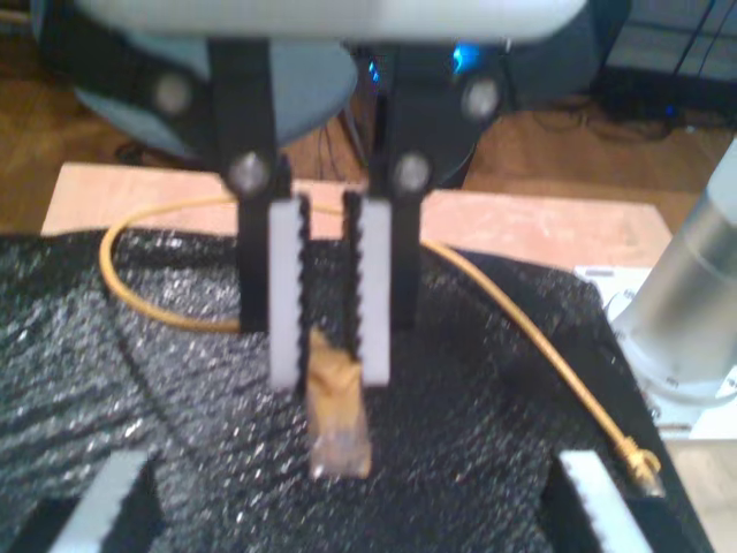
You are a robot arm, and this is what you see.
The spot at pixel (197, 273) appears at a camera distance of 19 inches.
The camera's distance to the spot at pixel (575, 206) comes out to 30 inches.
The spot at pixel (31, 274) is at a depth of 18 inches.
